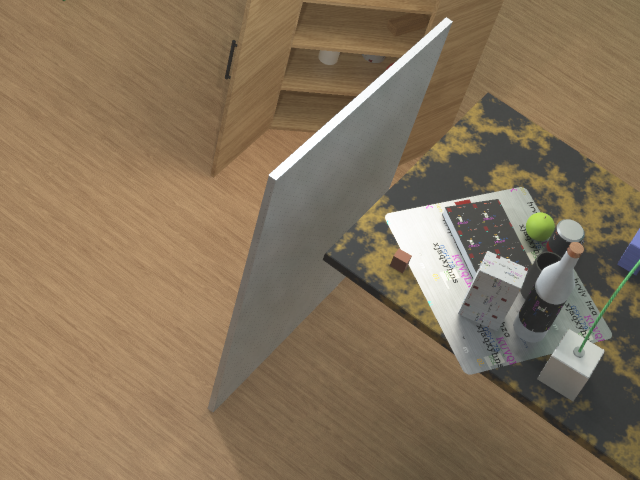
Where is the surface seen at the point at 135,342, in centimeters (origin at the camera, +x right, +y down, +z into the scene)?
(-52.8, 29.4, 374.6)

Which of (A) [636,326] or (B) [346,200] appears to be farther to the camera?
(B) [346,200]

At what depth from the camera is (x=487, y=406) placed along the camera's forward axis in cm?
385.5

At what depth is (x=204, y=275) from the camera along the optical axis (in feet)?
12.92

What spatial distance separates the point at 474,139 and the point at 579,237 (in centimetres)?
43.2

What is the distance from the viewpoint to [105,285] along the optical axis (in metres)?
3.84

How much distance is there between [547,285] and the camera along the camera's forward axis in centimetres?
274.7

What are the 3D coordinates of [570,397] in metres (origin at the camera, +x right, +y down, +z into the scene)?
(0.538, 0.338, 2.810)

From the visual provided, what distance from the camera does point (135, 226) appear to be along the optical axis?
4.00 metres

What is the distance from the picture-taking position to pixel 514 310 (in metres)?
2.94

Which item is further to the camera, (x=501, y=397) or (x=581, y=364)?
(x=501, y=397)

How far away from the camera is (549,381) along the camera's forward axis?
2.81 metres

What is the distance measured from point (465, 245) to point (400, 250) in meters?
0.17

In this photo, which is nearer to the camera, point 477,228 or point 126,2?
point 477,228

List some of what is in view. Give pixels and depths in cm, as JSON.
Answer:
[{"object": "book", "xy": [484, 233], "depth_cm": 302.1}, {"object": "bottle", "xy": [547, 296], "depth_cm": 276.2}]

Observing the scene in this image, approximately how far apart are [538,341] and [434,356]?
1.05m

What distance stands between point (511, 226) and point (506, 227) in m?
0.01

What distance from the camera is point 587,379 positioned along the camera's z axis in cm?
274.5
